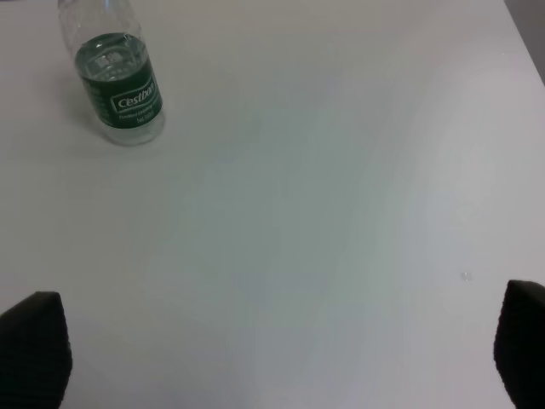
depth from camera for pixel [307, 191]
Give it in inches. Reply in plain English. In this image, the depth of pixel [307, 191] is roughly 17.3 in.
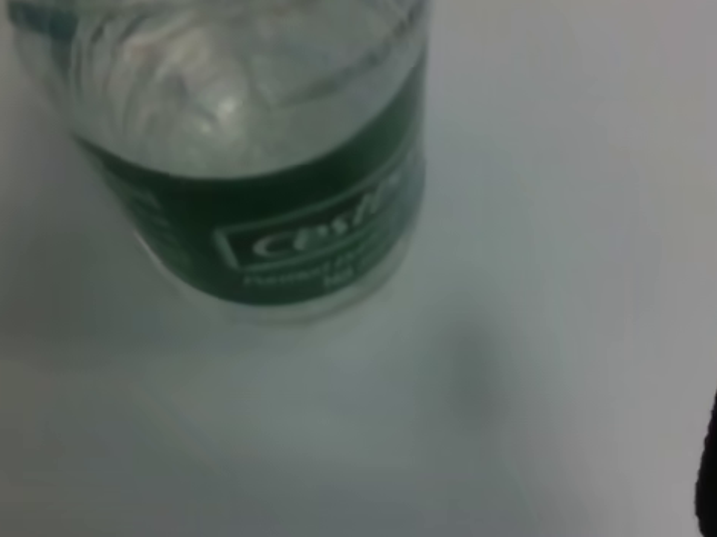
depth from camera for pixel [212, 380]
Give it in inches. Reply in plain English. In this image, the depth of pixel [212, 380] is roughly 7.3 in.
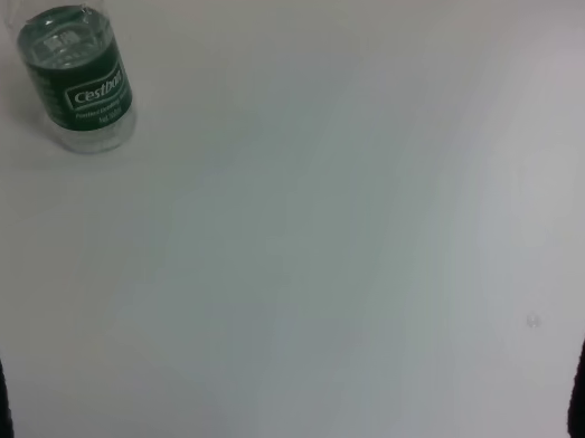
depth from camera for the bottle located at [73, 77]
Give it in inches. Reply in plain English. In this image, the depth of the bottle located at [73, 77] is roughly 16.1 in.
